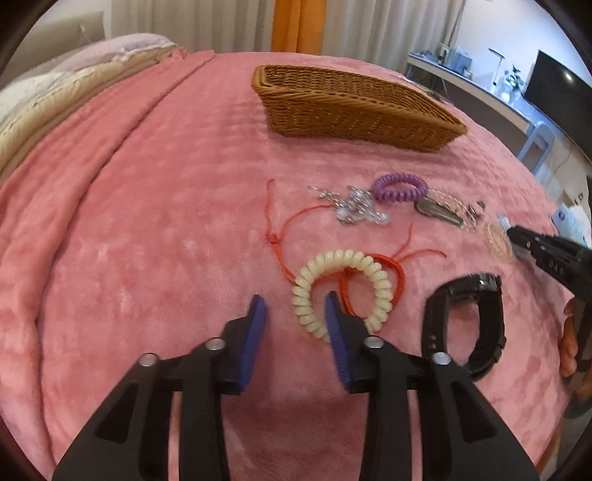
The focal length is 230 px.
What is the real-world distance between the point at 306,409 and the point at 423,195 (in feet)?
0.577

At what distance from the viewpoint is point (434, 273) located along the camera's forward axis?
0.460 ft

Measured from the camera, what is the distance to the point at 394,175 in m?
0.197

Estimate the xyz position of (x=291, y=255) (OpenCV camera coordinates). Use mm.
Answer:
(-3, 6, 138)

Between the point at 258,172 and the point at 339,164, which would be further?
the point at 339,164

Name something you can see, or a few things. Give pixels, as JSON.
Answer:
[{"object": "soft cream coil bracelet", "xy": [342, 288]}]

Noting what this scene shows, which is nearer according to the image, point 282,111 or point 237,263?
point 237,263

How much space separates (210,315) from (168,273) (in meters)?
0.039

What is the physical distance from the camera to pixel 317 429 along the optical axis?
0.079 meters

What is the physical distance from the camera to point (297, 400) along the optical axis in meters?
0.088

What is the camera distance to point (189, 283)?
11.8 centimetres

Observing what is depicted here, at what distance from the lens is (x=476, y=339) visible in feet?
0.357

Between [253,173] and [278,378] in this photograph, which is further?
[253,173]

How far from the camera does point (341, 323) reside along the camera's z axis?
9.0 centimetres

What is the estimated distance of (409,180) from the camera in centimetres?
19.0

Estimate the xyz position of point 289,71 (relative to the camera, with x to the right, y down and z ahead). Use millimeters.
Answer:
(-10, -278, 286)

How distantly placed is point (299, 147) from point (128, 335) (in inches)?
8.61
